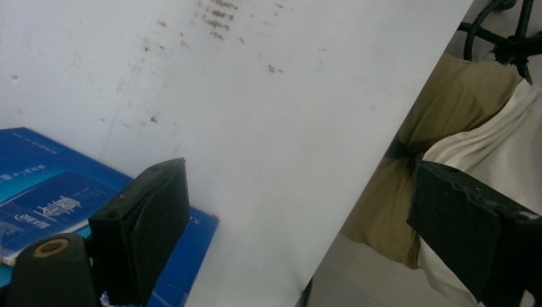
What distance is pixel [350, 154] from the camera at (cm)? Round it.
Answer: 33 centimeters
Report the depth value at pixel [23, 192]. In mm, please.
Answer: 218 millimeters
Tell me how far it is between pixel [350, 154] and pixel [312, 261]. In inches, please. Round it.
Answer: 6 inches
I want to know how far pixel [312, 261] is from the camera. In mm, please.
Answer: 353 millimeters
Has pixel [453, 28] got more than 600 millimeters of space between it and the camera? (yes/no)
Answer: no
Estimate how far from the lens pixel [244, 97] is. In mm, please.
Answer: 313 millimeters
